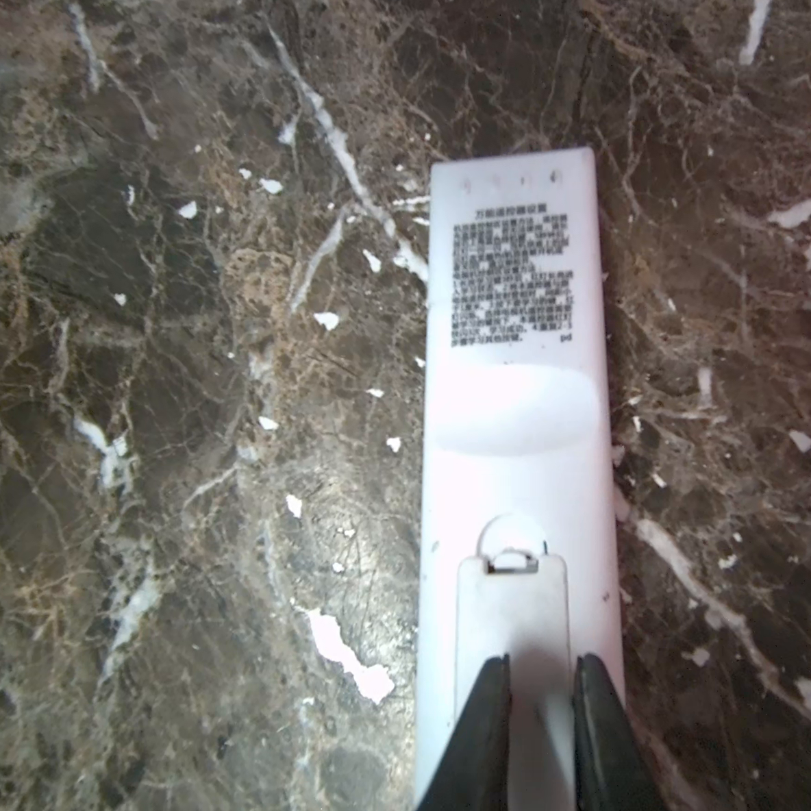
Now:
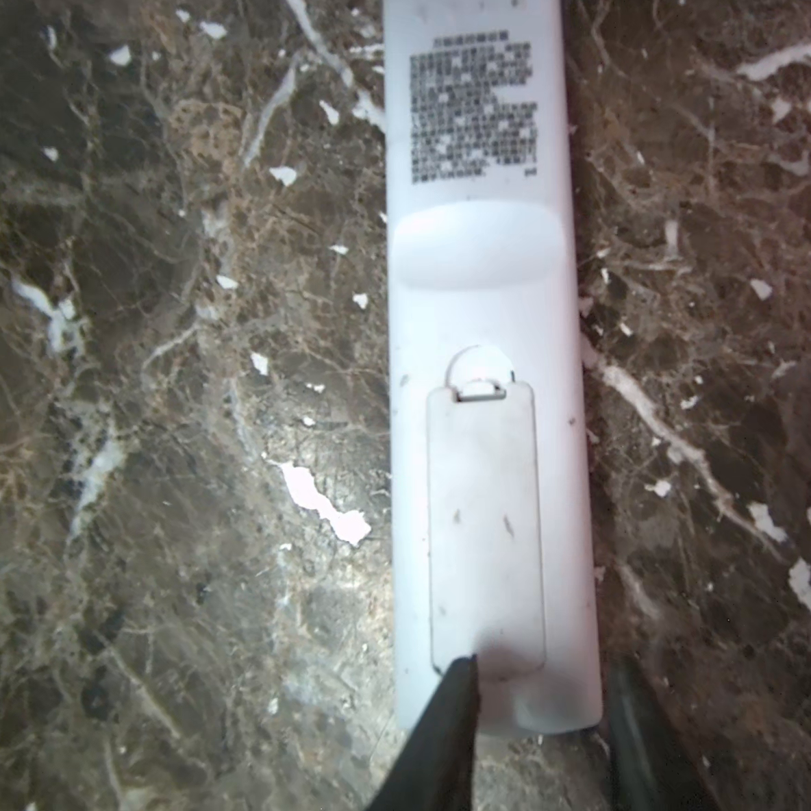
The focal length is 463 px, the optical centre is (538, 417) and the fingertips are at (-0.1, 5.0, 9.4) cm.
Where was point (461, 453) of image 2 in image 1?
[491, 629]
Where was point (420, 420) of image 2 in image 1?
[450, 591]
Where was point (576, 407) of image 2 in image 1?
[610, 581]
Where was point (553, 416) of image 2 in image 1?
[586, 591]
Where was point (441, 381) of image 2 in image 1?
[472, 549]
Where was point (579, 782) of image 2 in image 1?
out of view
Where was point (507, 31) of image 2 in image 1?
[546, 204]
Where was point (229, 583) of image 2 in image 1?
[250, 738]
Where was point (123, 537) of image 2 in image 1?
[152, 681]
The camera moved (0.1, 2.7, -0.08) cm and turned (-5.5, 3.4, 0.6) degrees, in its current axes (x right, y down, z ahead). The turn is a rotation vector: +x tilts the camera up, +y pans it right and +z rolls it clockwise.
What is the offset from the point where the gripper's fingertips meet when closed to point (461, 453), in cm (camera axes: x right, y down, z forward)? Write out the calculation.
In image 1: (491, 629)
Lens distortion: small, but non-square pixels can throw off triangulation
Depth ≈ 10.8 cm
Right of the camera = (x - centre x) * depth / focal length = (461 - 538) * 10.8 / 463 = -1.8 cm
Down from the camera = (y - centre y) * depth / focal length = (453 - 417) * 10.8 / 463 = 0.8 cm
Offset = (right, down, depth) - fingertips = (-1.8, 0.8, 10.8) - (-0.1, 5.0, 9.4) = (-1.7, -4.2, 1.4) cm
Between the fingers? no
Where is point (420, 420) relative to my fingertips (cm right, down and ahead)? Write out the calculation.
In image 1: (450, 591)
Lens distortion: small, but non-square pixels can throw off triangulation
Depth ≈ 11.0 cm
Right of the camera = (x - centre x) * depth / focal length = (420 - 538) * 11.0 / 463 = -2.8 cm
Down from the camera = (y - centre y) * depth / focal length = (420 - 417) * 11.0 / 463 = 0.1 cm
Offset = (right, down, depth) - fingertips = (-2.8, 0.1, 11.0) - (-0.1, 5.0, 9.4) = (-2.7, -4.9, 1.6) cm
Between the fingers? no
